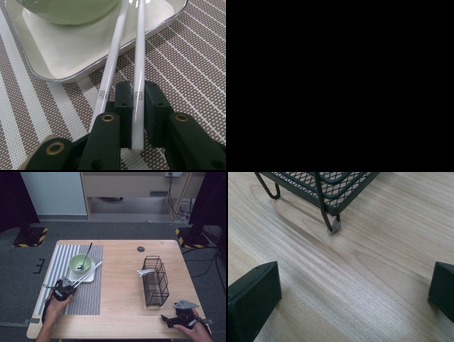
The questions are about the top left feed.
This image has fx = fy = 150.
Between the square white tray at [77, 59] and the spot at pixel [64, 130], the more distant from the lens is the square white tray at [77, 59].
Measured point to point, the square white tray at [77, 59] and the spot at pixel [64, 63] are 1.2 cm apart.
The actual distance between the spot at pixel [214, 49] and the spot at pixel [126, 59] is close to 7.5 cm.
The spot at pixel [68, 77] is at a depth of 11.3 cm.
Of the spot at pixel [214, 49] and the spot at pixel [118, 119], the one nearer the lens is the spot at pixel [118, 119].
The range from the camera to the spot at pixel [64, 63] is 14.1 cm.
